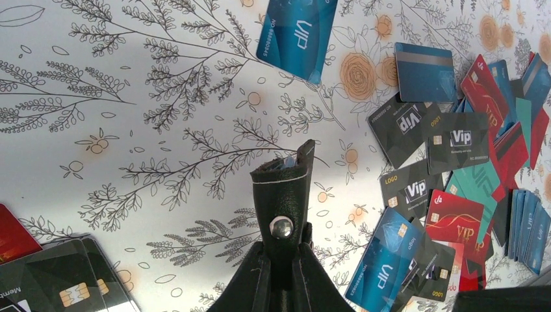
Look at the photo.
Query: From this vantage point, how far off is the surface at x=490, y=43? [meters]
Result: Approx. 0.323 m.
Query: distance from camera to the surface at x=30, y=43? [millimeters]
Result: Approx. 134 mm.
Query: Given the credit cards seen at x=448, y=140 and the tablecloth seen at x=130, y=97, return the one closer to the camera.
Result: The tablecloth.
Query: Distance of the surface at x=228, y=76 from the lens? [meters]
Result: Approx. 0.180 m.
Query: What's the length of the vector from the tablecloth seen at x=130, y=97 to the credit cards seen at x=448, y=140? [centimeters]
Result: Approx. 28.3 cm.
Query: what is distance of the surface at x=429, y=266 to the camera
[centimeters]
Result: Approx. 27.1 cm.
